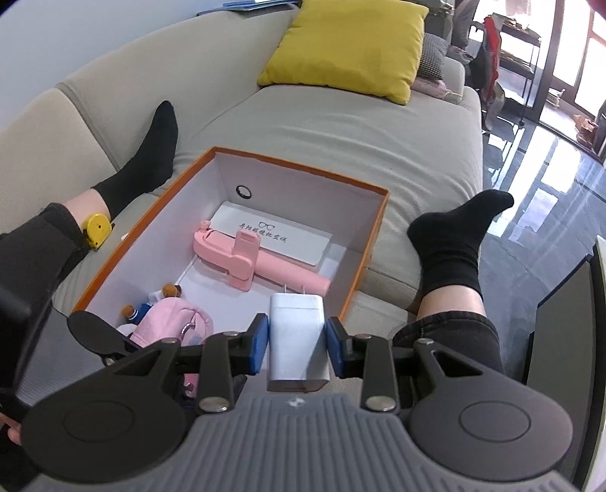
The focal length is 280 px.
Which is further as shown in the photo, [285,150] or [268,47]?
[268,47]

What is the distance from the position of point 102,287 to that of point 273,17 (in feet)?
3.134

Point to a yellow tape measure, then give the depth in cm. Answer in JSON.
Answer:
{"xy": [97, 229], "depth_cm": 37.7}

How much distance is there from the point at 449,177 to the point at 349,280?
28.9 cm

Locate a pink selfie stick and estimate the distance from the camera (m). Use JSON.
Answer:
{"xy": [246, 261], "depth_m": 0.303}

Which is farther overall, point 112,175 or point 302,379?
point 112,175

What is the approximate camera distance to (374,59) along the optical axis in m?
0.574

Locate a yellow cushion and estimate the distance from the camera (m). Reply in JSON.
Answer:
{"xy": [349, 45], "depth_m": 0.598}

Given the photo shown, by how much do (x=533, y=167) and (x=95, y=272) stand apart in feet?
6.780

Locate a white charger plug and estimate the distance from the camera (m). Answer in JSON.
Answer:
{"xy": [297, 341], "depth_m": 0.124}

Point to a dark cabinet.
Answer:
(561, 322)

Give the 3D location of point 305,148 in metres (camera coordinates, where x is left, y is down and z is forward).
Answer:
(-0.009, -0.182, 0.466)

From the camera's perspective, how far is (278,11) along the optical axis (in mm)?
711

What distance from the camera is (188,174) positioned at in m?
0.289

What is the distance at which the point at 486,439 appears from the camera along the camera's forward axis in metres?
0.038

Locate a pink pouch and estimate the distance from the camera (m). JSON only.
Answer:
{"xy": [171, 322], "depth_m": 0.228}

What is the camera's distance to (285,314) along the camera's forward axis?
13.0 centimetres

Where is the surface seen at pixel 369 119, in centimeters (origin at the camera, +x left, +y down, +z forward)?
(-14.5, -27.6, 52.6)

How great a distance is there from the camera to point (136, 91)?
45.0 centimetres

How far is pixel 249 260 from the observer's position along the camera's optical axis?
0.306 meters

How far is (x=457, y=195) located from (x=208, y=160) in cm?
38.9

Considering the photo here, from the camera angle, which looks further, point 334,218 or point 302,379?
point 334,218

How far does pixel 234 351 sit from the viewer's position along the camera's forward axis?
91 mm
